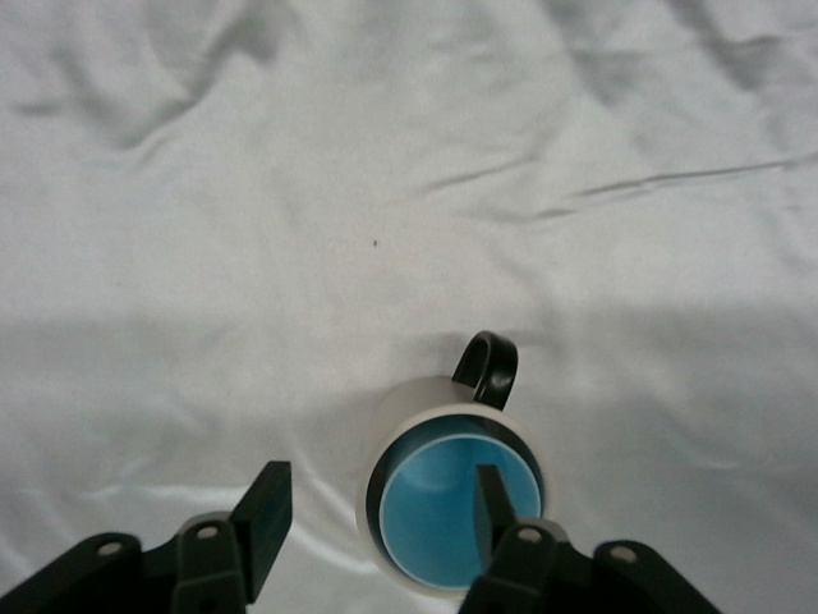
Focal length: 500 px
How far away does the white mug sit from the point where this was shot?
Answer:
0.209 metres
